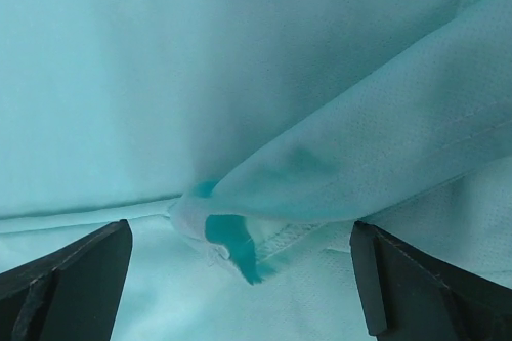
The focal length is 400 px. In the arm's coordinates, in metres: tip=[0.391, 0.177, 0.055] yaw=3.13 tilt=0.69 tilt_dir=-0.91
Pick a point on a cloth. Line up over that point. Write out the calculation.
Cloth: pixel (243, 96)
Spot straight below the gripper: (251, 222)
Offset right in the image ≈ -0.017 m
Offset up in the image ≈ 0.045 m
Image right, in the arm's axes = (cos(yaw), sin(yaw)) = (cos(3.13), sin(3.13)) = (-1.000, 0.012)
Image up, in the arm's axes = (-sin(yaw), cos(yaw)) = (-0.012, -1.000)
Move = offset right · image right + offset up · image up = -0.017 · (-1.000, 0.012) + 0.045 · (-0.012, -1.000) = (0.016, -0.045) m
Goal = tip + move = (0.391, 0.177) + (0.016, -0.045) = (0.407, 0.132) m
Distance to move = √(0.016² + (-0.045)²) = 0.048 m
Lined up before the move (within 0.02 m)? 0.048 ≥ 0.02, so no
